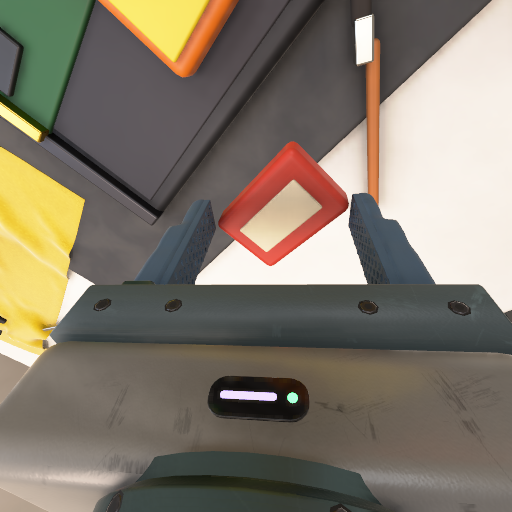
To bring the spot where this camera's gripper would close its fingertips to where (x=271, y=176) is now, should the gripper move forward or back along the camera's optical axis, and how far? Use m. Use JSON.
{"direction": "back", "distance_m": 0.018}

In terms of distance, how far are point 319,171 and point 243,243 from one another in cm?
6.1

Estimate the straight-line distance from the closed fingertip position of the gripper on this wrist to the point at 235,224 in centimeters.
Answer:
2.7

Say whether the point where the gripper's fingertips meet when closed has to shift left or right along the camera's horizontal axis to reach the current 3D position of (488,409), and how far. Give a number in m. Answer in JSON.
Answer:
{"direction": "right", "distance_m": 0.026}

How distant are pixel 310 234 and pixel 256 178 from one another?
1.72 inches

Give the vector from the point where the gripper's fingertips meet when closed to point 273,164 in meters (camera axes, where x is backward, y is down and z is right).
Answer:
(0.020, -0.021, -0.005)

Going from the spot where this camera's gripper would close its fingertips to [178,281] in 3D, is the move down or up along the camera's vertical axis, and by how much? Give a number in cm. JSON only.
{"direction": "down", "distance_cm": 3.5}

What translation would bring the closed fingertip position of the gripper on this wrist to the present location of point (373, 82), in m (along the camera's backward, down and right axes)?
(-0.065, -0.115, 0.081)

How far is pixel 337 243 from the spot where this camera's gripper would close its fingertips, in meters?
0.208

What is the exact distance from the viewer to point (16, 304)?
0.534 metres

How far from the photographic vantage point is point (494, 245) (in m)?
0.320

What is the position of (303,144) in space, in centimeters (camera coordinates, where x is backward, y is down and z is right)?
(-27.6, -11.0, 4.7)

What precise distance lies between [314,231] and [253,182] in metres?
0.044

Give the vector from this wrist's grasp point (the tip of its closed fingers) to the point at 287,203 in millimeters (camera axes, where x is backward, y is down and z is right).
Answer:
(13, -3, 3)

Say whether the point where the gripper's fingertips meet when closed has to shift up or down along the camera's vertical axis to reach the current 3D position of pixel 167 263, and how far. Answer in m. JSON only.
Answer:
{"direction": "down", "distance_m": 0.028}

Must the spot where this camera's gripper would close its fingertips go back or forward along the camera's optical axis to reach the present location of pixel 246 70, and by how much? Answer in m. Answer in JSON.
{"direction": "forward", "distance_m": 0.067}

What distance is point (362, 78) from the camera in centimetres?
23.7

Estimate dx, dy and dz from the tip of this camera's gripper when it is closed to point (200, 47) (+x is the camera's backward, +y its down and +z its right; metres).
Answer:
(-0.041, -0.125, -0.054)

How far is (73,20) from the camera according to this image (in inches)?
8.60

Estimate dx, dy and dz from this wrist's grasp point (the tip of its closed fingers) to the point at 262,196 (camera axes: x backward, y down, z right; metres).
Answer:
(0.011, -0.007, -0.010)
